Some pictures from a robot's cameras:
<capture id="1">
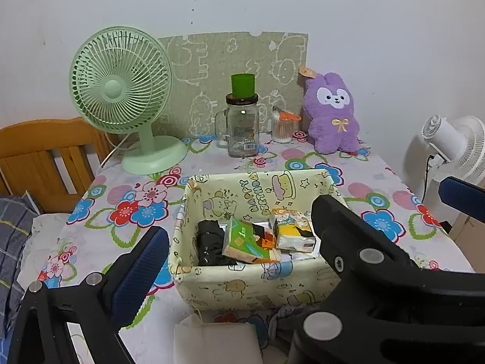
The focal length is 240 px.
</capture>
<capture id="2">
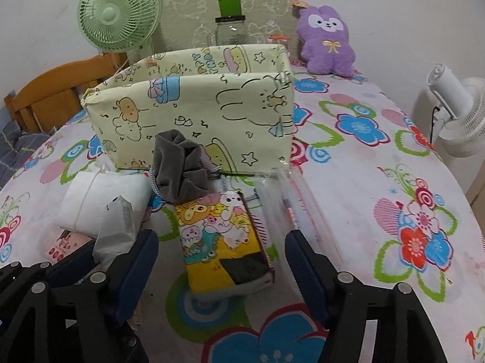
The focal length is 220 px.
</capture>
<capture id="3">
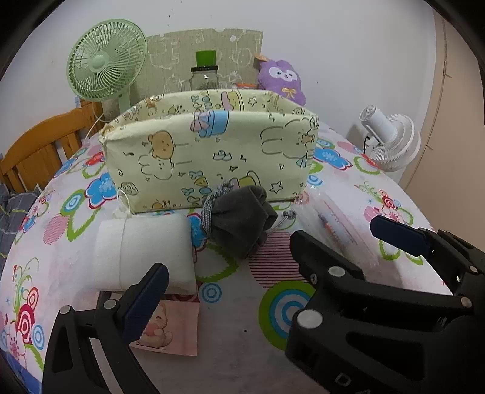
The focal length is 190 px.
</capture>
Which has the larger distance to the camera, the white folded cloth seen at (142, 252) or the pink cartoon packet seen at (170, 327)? the white folded cloth
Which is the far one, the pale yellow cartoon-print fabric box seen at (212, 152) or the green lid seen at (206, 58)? the green lid
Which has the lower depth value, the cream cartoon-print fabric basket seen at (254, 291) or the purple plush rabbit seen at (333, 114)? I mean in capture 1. the cream cartoon-print fabric basket
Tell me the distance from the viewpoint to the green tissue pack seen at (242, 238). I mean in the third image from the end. 28.5 cm
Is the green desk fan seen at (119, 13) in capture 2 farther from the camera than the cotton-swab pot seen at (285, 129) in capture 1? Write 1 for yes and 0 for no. 0
